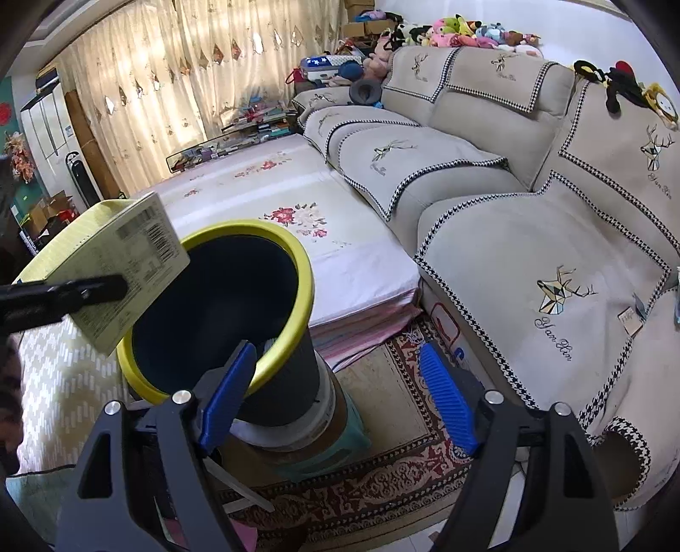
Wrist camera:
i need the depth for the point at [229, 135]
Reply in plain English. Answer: About 207.3 cm.
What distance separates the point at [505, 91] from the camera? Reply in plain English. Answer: That's 72.2 cm.
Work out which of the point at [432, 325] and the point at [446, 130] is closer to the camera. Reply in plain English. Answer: The point at [432, 325] is closer.
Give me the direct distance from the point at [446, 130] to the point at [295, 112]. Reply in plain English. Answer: My estimate is 154.7 cm.
